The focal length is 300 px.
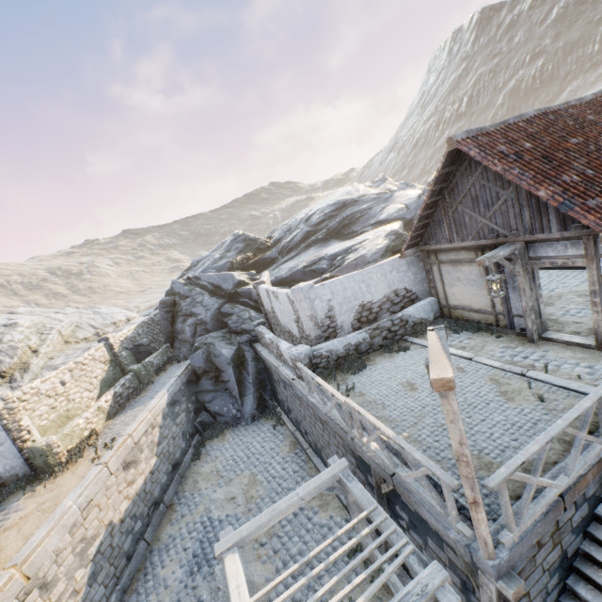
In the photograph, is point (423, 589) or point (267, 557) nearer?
point (423, 589)

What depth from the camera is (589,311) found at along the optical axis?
29.8 ft

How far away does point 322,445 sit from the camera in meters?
10.5

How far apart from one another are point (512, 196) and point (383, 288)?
5.02m

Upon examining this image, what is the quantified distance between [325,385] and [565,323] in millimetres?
7446

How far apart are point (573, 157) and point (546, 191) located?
2.10 metres

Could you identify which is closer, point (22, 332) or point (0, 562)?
point (0, 562)

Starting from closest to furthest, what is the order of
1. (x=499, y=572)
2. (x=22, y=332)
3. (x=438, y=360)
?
(x=438, y=360) < (x=499, y=572) < (x=22, y=332)

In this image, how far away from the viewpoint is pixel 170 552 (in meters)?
9.97

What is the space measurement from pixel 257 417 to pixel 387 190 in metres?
20.7

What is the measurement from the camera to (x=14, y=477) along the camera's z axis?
35.2 ft

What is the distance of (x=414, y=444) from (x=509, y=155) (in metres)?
7.10

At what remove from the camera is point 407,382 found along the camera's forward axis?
880 cm

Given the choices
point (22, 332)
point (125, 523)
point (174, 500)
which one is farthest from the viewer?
point (22, 332)

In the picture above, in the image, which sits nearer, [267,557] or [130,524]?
[267,557]

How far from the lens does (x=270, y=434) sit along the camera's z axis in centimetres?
1420

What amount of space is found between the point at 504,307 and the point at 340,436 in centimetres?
631

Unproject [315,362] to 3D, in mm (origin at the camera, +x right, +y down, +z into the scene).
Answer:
(524, 2215, 10820)

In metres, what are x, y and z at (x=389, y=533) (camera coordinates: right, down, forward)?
(1.55, 4.05, 5.24)

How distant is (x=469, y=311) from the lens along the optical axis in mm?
10453

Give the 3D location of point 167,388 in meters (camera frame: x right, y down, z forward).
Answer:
(-6.47, 4.23, 14.63)

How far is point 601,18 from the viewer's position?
62.8 metres

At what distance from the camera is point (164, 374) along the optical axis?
56.5 ft
